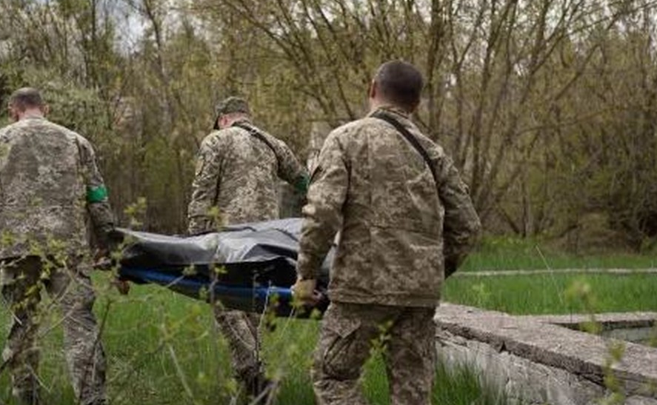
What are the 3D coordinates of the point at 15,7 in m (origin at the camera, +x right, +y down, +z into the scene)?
(-7.45, -4.63, 22.98)

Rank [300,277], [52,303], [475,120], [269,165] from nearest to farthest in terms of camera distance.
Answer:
[52,303] < [300,277] < [269,165] < [475,120]

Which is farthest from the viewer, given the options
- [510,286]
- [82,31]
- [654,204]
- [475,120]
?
[82,31]

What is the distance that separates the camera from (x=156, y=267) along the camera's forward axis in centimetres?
532

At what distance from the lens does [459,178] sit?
175 inches

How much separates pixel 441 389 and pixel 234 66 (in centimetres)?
1177

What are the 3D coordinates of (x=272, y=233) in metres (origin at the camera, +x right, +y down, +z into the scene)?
(-0.30, 0.17, 5.31)

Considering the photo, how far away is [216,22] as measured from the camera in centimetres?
1646

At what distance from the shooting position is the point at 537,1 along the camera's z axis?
14.8 m

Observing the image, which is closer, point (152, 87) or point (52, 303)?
point (52, 303)

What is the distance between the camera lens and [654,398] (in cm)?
418

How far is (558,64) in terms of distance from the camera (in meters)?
17.7

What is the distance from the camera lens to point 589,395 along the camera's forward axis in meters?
4.65

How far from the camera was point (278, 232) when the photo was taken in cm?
534

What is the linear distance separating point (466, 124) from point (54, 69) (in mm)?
10378

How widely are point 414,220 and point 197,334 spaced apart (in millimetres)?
1485

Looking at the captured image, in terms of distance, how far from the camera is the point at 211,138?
6477 millimetres

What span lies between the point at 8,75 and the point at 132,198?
425 centimetres

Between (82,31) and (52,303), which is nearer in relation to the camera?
(52,303)

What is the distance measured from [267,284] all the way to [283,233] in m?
0.38

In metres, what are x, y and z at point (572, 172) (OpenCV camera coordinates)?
(4.93, -0.61, 19.71)

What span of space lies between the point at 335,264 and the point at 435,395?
1843 mm

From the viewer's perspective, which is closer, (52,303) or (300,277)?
(52,303)
